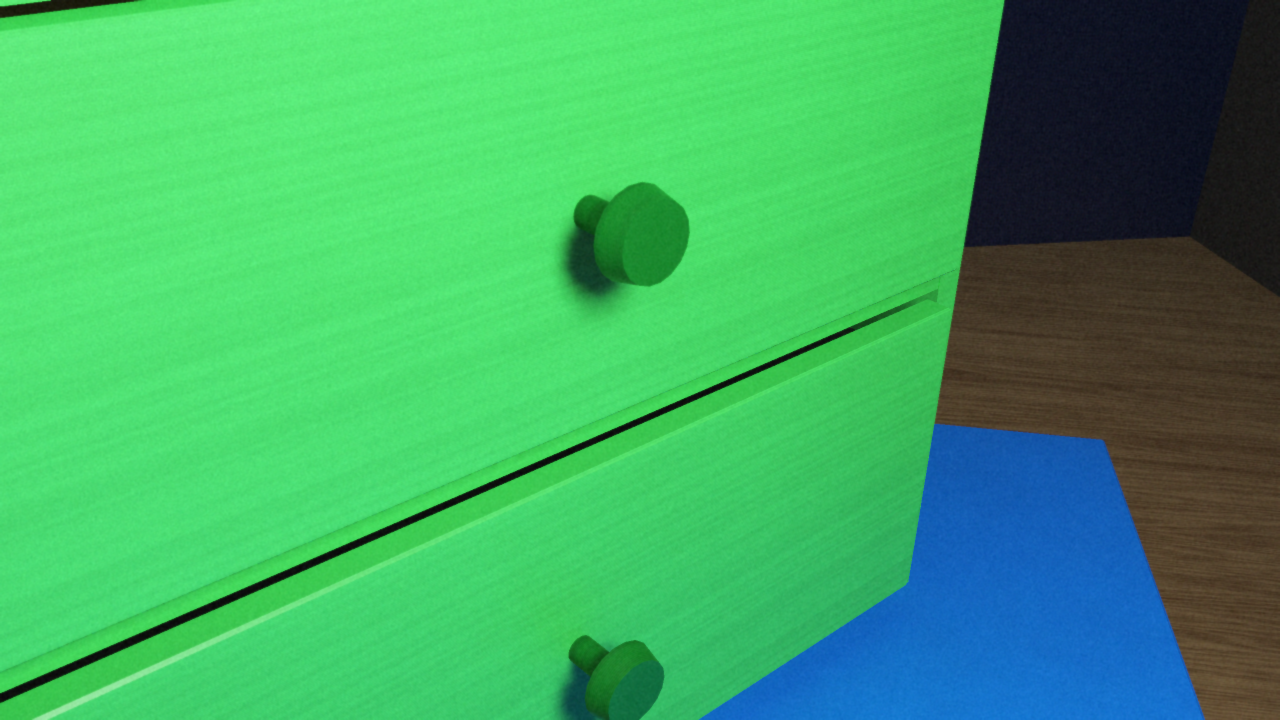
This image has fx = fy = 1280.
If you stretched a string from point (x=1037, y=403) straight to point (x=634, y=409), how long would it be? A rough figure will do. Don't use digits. Two hundred nineteen centimetres.
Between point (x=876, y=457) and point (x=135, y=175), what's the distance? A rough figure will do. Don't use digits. Thirty-three centimetres.
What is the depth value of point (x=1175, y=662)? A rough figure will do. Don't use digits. Fifty-five centimetres.
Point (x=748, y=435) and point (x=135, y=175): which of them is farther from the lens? Point (x=748, y=435).
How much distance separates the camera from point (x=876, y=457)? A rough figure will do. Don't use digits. Fifty-one centimetres.
